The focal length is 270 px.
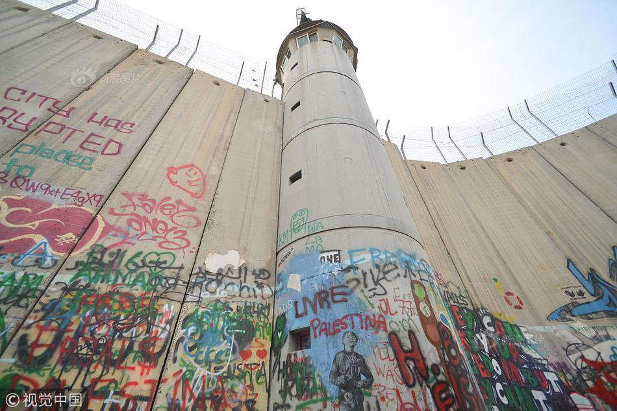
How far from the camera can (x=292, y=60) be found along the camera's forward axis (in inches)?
599

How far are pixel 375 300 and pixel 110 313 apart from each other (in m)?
5.39

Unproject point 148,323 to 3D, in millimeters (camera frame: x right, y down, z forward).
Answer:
(-3358, 2466, 5762)

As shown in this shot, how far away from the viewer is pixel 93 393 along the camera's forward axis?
15.7 ft

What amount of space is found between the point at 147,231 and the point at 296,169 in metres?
4.56

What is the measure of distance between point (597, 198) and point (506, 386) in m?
8.77

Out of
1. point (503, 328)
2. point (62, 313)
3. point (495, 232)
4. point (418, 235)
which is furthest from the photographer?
point (495, 232)

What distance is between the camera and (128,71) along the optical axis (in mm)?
10641

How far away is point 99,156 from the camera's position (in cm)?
773

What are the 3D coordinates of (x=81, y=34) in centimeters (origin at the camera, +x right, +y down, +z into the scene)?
(-914, -688, 1106)

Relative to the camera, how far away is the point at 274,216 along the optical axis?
880cm

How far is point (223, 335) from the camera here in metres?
6.11

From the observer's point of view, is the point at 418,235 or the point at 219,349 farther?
the point at 418,235

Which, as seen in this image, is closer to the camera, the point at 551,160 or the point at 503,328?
the point at 503,328

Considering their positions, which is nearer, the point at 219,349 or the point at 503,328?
the point at 219,349

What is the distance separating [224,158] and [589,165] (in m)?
15.6

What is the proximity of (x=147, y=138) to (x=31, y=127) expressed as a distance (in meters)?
2.70

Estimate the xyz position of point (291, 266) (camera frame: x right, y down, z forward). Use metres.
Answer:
(-0.41, 1.50, 6.76)

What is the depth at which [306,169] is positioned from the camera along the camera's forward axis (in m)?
8.51

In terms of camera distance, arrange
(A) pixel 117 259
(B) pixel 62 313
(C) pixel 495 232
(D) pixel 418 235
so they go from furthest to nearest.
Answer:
(C) pixel 495 232 → (D) pixel 418 235 → (A) pixel 117 259 → (B) pixel 62 313

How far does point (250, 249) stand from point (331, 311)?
3125 millimetres

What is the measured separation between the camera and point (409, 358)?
4.84 m

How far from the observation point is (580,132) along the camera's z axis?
13.4m
